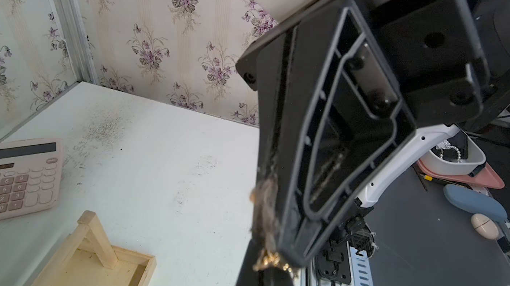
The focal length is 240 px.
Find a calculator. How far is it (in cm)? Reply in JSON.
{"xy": [20, 183], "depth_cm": 47.2}
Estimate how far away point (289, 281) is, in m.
0.071
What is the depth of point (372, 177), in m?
0.098
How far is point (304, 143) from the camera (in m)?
0.088
